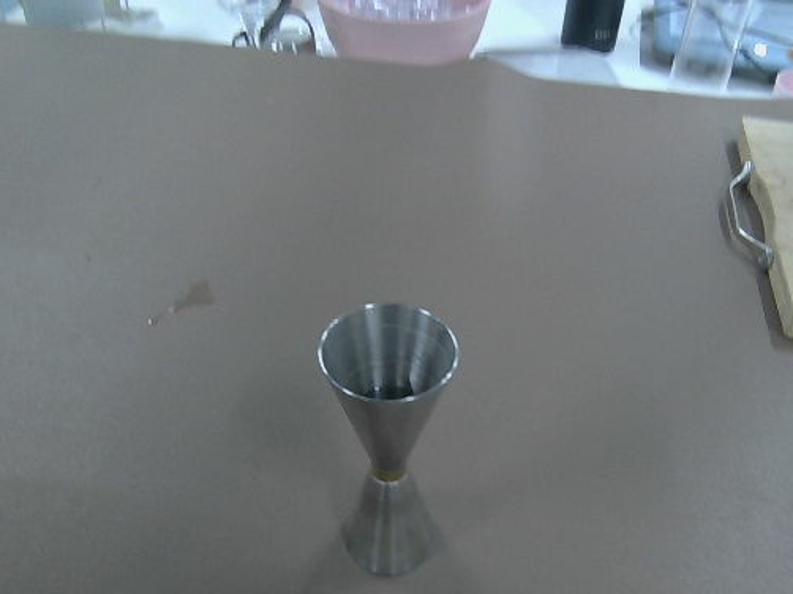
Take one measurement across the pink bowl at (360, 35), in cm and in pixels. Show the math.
True span ≈ 18.4 cm
Edge pixels: (327, 32), (479, 32)
Span in pixels = 479 − 327 = 152 px
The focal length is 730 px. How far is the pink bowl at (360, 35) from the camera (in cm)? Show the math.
Depth = focal length × true span ÷ span in pixels = 730 × 18.4 ÷ 152 = 88.4 cm
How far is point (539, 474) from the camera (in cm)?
35.7
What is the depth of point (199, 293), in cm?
45.0
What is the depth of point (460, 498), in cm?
34.3
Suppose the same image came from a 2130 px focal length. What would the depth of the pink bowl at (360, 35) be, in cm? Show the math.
Depth = focal length × true span ÷ span in pixels = 2130 × 18.4 ÷ 152 = 257.8 cm
